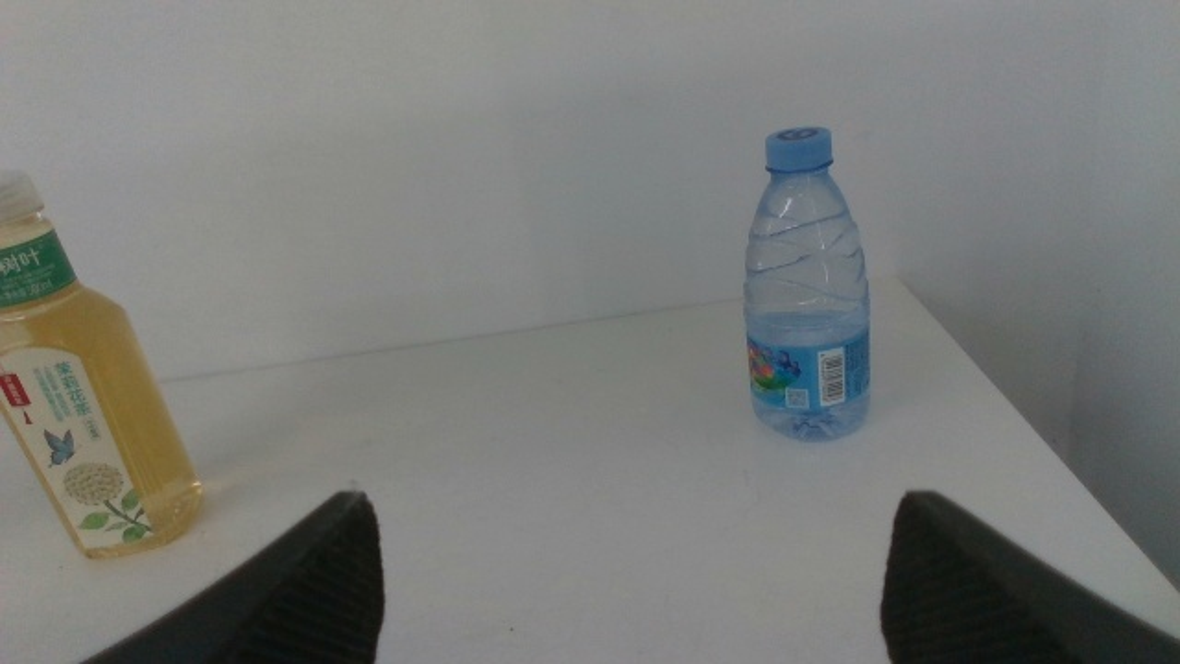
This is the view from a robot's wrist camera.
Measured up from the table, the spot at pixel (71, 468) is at two inches.
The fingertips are seven inches off the table.
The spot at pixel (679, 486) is zero inches above the table.
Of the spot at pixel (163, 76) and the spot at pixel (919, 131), the spot at pixel (163, 76) is higher.
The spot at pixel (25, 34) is ten inches above the table.
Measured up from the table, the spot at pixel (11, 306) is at six inches.
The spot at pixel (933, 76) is six inches above the table.
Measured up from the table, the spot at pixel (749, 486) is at zero inches.
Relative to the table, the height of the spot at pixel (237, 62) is nine inches.
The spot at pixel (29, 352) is five inches above the table.
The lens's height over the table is ten inches.
